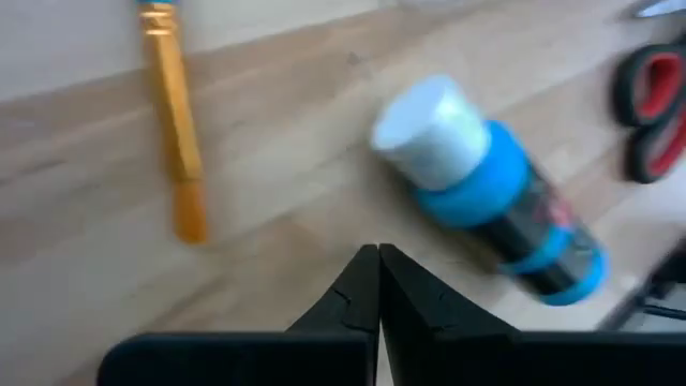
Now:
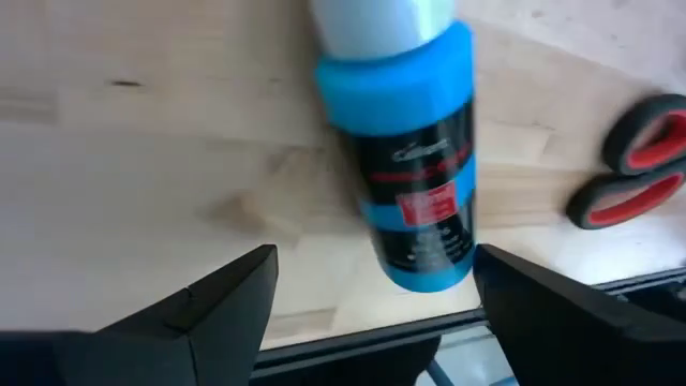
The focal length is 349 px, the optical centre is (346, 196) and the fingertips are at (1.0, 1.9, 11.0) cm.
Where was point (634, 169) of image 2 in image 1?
[653, 117]
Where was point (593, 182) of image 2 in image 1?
[632, 142]
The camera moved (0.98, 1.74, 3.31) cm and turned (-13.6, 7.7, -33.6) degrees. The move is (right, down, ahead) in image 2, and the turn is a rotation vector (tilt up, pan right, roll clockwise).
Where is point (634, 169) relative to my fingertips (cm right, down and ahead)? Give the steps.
Same point in image 1: (653, 117)
Lens distortion: small
With the camera's turn undone = (653, 117) rotated by (13.6, -7.7, 33.6) degrees = (600, 204)
Parallax in y = 204 - 169 = 35 px
Pixels from centre = 204 - 196 = 8 px
Depth = (focal length * move down - pixels from centre * move ahead) / parallax = (349 * 1.74 - 8 * 3.31) / 35 = (607.26 - 26.48) / 35 = 580.78 / 35 = 16.6 cm
Right of the camera ~ 13.9 cm
Down from the camera ~ -1.3 cm
Offset = (right, down, depth) - fingertips = (13.9, -1.3, 16.6) - (1.0, 1.9, 11.0) = (12.9, -3.2, 5.6) cm
If I closed now, would that point be between the fingertips? no
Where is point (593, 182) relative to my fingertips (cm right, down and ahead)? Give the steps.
Same point in image 1: (632, 142)
Lens distortion: small, but the point shifts too little to triangulate reliably
Estimated depth ~ 17.1 cm
Right of the camera ~ 12.3 cm
Down from the camera ~ -0.7 cm
Offset = (right, down, depth) - fingertips = (12.3, -0.7, 17.1) - (1.0, 1.9, 11.0) = (11.3, -2.6, 6.1) cm
If I closed now, would that point be between the fingertips? no
